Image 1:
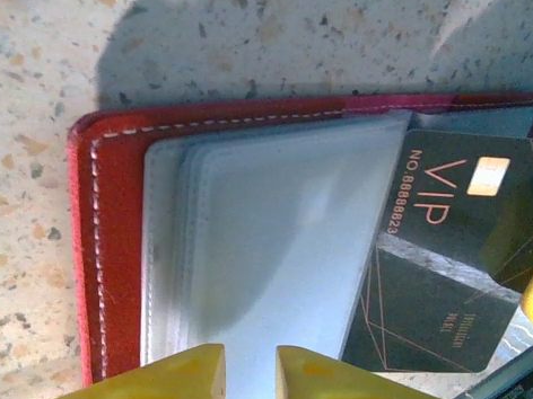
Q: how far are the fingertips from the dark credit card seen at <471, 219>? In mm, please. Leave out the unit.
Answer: 76
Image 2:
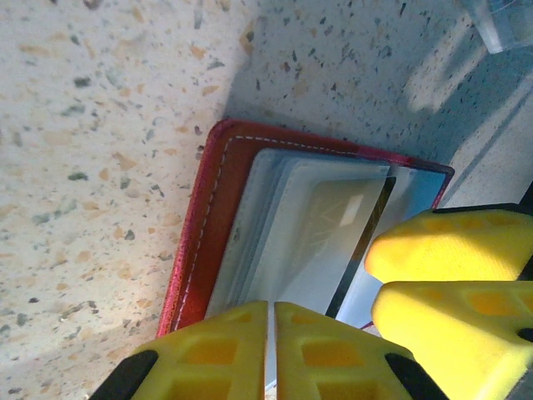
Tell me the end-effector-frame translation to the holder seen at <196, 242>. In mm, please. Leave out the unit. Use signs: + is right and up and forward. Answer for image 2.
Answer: (-17, 32, -8)
